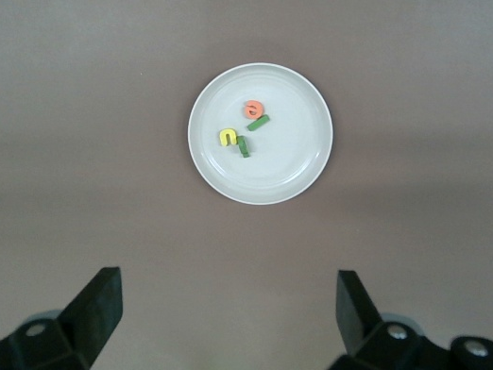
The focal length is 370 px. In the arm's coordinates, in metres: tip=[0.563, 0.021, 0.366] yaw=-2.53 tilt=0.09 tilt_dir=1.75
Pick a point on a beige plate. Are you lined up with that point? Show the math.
Beige plate: at (292, 154)
Where the gripper would land: (255, 136)
Gap right in the picture ≈ 0.052 m
Gap up in the picture ≈ -0.025 m
Picture right, in the arm's axes = (cos(yaw), sin(yaw)) = (cos(-2.53), sin(-2.53)) = (-0.819, -0.574)
Picture up, in the arm's axes = (-sin(yaw), cos(yaw)) = (0.574, -0.819)
Move = gap right * picture right + gap up * picture up = 0.052 * (-0.819, -0.574) + (-0.025) * (0.574, -0.819) = (-0.057, -0.009) m
Goal = tip + move = (0.563, 0.021) + (-0.057, -0.009) = (0.506, 0.012) m
Length of the move = sqrt((-0.057)^2 + (-0.009)^2) = 0.058 m
Lined up (within 0.02 m)? 0.058 >= 0.02, so no
